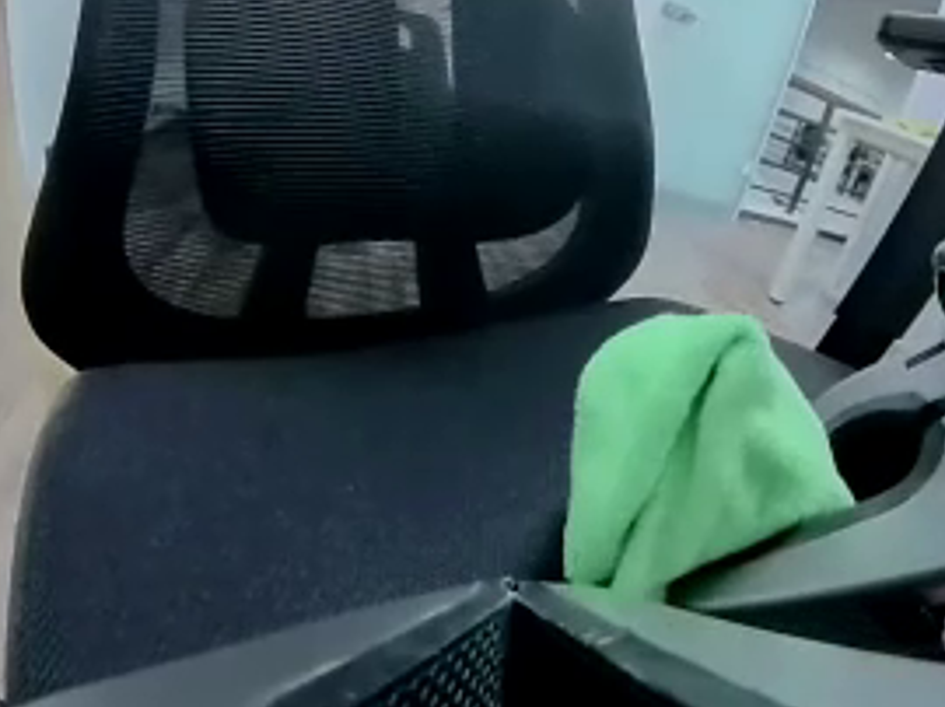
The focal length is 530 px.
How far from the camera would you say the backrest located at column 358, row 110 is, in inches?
Close to 12.3 inches.
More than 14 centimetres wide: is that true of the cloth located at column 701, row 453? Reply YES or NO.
NO
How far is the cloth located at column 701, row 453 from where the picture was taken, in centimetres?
It's roughly 12.5 centimetres from the lens.
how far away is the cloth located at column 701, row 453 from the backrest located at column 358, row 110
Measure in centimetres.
About 29.3 centimetres, straight-line.
